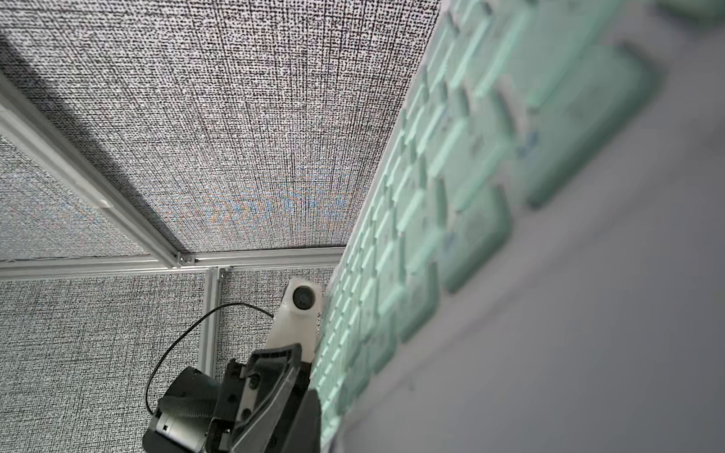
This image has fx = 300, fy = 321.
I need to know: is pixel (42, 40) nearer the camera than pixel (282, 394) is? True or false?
false

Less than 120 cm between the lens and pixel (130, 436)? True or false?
true

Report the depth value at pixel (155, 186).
About 46.7 cm.

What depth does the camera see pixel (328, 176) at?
That's 49.5 cm.

